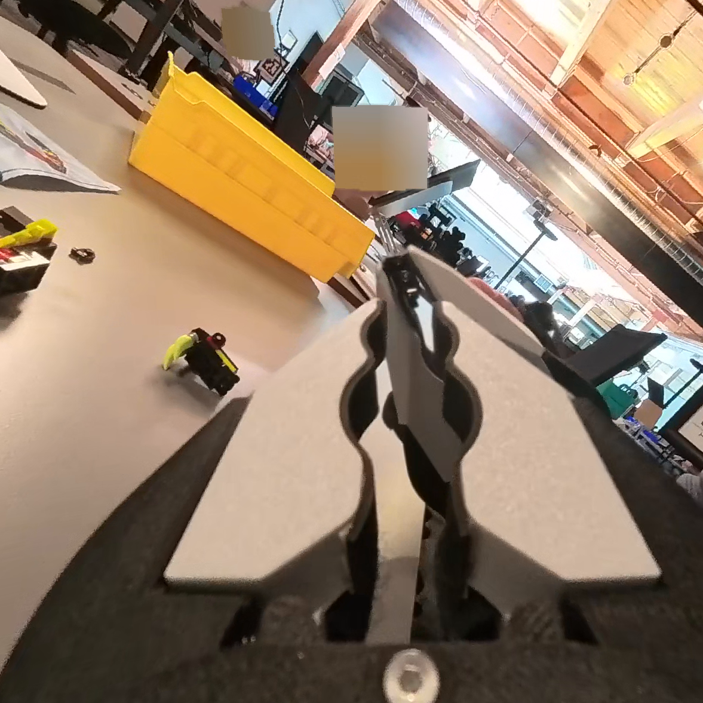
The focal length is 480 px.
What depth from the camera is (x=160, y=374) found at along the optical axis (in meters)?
0.27

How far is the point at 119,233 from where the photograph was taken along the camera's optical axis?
0.38 meters

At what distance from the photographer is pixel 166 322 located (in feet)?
1.05

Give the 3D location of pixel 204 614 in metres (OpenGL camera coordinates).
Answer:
(-0.018, -0.033, -0.063)

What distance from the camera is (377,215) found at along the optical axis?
133.0 cm

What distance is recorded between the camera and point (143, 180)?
53.5cm

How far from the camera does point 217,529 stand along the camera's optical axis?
0.07 metres

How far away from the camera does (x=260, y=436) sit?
0.09 metres

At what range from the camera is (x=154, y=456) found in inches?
8.61

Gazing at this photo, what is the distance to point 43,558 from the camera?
0.16 meters

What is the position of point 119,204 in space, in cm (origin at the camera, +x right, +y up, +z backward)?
(-18.7, 12.2, -43.2)

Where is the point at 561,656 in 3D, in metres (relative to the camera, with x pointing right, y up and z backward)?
(0.023, -0.033, -0.050)
